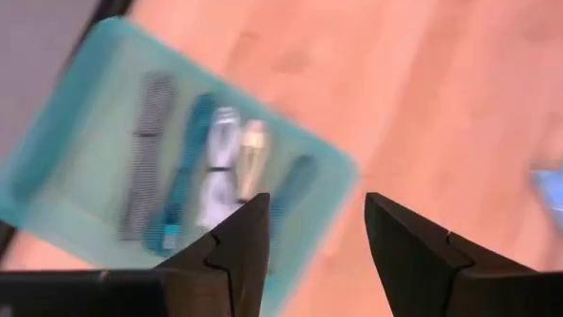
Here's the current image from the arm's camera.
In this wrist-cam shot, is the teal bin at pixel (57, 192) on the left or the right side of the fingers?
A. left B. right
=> A. left
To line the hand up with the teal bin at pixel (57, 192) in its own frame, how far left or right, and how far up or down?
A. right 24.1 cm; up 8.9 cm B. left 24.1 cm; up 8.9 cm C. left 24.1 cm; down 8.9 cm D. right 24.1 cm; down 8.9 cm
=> C. left 24.1 cm; down 8.9 cm
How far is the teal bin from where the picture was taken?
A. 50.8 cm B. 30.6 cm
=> B. 30.6 cm
